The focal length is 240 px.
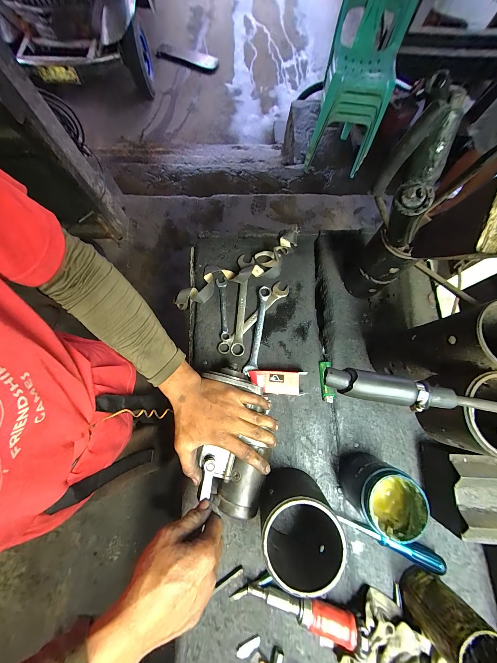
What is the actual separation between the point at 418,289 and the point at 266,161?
233.7cm

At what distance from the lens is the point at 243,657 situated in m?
0.368

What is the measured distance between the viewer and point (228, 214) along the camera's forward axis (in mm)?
1548

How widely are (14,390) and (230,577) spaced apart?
43.6 cm

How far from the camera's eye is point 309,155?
1.766m

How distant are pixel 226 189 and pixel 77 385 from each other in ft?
6.568

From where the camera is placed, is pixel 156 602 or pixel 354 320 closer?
pixel 156 602

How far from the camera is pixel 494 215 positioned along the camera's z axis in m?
0.085

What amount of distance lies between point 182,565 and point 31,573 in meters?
1.485

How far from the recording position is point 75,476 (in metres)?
0.368

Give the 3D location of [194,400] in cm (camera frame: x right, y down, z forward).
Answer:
(-8.0, 10.3, 35.3)

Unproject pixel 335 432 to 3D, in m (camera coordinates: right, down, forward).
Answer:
(0.166, 0.194, 0.454)

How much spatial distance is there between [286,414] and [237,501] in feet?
0.552

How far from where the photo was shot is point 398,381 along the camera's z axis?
23.9cm

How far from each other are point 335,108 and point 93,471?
6.755ft

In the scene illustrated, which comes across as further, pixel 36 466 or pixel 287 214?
pixel 287 214

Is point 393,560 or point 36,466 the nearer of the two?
point 36,466

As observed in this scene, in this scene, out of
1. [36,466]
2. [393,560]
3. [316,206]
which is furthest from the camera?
[316,206]

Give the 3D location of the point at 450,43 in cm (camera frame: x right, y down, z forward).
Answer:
(106.0, -151.2, 124.6)

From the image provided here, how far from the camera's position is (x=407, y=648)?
356 millimetres

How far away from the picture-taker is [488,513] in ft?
1.155

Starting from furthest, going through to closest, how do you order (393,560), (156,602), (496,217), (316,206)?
(316,206) → (393,560) → (156,602) → (496,217)

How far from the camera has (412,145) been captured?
0.236m
